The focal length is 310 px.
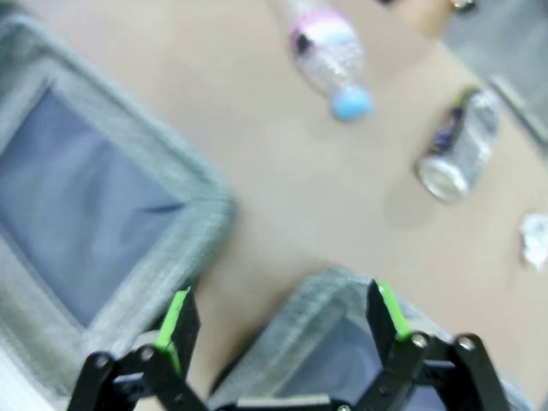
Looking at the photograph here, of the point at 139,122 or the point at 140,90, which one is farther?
the point at 140,90

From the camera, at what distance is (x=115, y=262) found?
24.6 centimetres

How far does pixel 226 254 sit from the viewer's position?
25.8 centimetres

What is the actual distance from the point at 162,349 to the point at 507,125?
1.359ft

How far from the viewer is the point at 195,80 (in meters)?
0.27

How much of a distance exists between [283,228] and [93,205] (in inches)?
6.77

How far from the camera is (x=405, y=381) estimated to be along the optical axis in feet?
0.25

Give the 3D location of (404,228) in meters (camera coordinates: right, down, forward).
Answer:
(0.122, 0.014, 0.271)

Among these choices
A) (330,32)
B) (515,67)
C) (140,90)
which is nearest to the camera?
(330,32)

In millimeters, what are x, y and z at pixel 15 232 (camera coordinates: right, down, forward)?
(-261, 19, 241)

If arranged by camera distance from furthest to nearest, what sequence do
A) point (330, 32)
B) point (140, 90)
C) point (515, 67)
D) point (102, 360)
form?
point (515, 67)
point (140, 90)
point (330, 32)
point (102, 360)

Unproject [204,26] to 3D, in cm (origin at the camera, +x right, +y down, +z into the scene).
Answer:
(-7.1, -19.3, 28.0)

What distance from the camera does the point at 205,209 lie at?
24.6 centimetres

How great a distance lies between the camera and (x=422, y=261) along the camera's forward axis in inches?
10.57

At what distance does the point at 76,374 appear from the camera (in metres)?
0.21

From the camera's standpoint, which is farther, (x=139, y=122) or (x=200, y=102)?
(x=200, y=102)

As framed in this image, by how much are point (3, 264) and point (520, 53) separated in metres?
2.64

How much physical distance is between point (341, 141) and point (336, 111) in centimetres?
2.8

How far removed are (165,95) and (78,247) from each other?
0.534 feet

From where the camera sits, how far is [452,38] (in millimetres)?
1419

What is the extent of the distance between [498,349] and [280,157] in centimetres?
32.1

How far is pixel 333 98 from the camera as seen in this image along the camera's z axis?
270 millimetres

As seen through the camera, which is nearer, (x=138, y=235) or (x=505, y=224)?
(x=138, y=235)
